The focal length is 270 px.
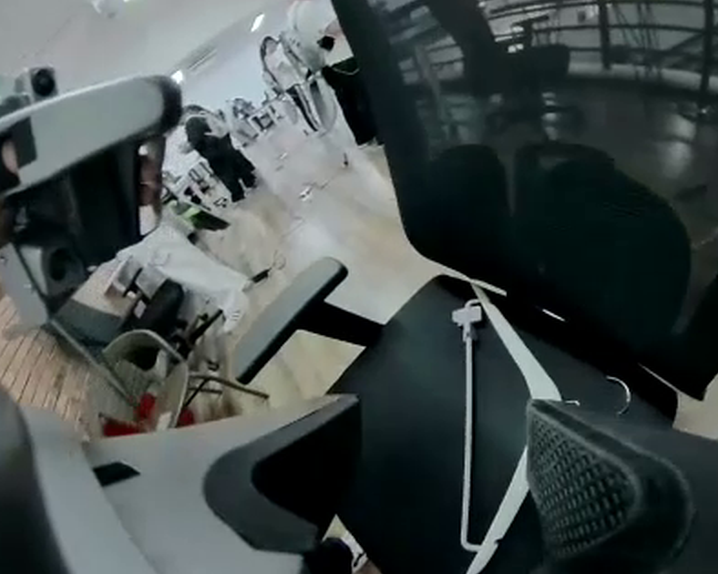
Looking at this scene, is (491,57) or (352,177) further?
(352,177)

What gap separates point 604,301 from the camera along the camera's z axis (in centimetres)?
20.3

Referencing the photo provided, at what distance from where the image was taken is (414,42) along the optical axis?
22.9 cm

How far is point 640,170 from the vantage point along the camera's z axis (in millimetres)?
118

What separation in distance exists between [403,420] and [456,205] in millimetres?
344

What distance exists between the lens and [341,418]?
0.266 feet

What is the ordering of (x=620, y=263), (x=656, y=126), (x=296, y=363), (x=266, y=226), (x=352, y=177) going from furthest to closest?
(x=266, y=226), (x=352, y=177), (x=296, y=363), (x=620, y=263), (x=656, y=126)

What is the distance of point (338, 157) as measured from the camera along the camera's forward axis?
2.815 metres

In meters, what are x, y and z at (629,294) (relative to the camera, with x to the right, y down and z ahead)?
(0.237, 0.011, 0.172)

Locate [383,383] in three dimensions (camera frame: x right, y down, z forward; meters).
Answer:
(0.039, 0.173, 0.490)

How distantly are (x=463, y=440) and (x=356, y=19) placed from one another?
59.2 cm

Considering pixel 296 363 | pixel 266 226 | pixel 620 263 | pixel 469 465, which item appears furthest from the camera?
pixel 266 226

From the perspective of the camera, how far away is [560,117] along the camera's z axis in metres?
0.152

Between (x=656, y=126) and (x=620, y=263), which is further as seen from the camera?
(x=620, y=263)

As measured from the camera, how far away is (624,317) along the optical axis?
0.188m

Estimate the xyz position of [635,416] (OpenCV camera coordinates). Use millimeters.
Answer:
(340, 183, 228)

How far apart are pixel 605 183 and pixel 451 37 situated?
19.6 cm

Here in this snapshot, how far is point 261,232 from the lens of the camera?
9.038ft

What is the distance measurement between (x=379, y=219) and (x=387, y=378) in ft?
4.479

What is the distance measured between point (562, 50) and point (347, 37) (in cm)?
29.8

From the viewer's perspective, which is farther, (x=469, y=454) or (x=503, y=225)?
(x=469, y=454)

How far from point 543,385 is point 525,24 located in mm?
416

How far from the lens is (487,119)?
212 millimetres
